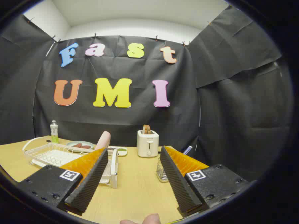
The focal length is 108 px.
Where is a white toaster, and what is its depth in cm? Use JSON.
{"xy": [147, 143], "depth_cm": 59.0}
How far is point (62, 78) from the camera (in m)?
0.898
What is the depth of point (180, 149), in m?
0.944
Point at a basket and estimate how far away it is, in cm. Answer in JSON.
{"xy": [162, 174], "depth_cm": 30.7}
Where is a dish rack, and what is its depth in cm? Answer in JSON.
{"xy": [52, 154], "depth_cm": 39.4}
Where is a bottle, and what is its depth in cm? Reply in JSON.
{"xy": [54, 130], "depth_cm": 58.4}
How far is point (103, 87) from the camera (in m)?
0.970
